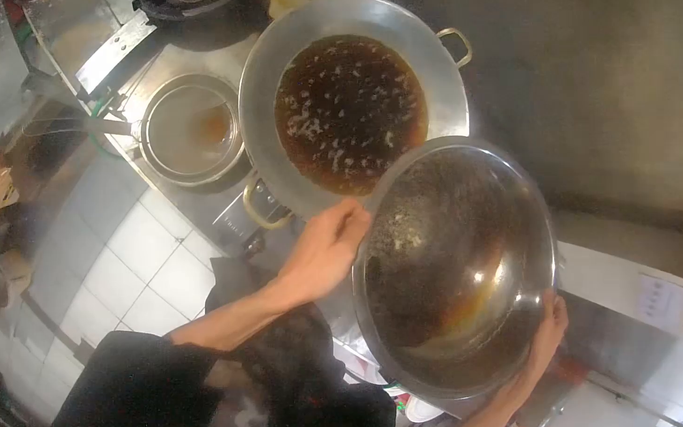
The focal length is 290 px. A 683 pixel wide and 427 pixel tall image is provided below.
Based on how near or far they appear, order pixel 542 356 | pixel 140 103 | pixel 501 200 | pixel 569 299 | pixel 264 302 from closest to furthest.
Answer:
pixel 264 302 → pixel 542 356 → pixel 501 200 → pixel 140 103 → pixel 569 299

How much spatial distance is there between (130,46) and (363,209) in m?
0.634

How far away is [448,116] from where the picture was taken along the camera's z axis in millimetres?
564

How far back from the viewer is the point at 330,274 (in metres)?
0.272

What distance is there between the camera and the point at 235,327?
26.7 cm

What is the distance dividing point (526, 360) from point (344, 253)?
1.206ft

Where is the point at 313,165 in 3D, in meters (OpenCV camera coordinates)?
(-0.053, -0.091, 0.541)

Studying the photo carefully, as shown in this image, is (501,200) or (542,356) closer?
(542,356)

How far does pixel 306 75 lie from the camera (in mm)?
497

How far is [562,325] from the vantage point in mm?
347

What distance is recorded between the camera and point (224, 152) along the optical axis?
599mm

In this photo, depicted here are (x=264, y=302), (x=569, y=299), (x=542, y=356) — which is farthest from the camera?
(x=569, y=299)

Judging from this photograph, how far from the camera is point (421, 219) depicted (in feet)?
1.291

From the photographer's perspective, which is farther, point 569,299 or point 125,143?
point 569,299

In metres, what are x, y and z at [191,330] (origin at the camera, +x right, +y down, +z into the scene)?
(-0.168, 0.132, 0.273)

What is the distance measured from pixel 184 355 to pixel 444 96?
0.632 metres

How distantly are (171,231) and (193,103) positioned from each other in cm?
79.6

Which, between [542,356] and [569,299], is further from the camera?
[569,299]

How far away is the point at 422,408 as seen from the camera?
1.286 meters

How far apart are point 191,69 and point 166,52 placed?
0.324 ft

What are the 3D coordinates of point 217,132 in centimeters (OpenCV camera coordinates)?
(-27.8, -17.9, 58.5)

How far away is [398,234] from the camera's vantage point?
38.4 centimetres

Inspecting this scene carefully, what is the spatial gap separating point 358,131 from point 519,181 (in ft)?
1.054
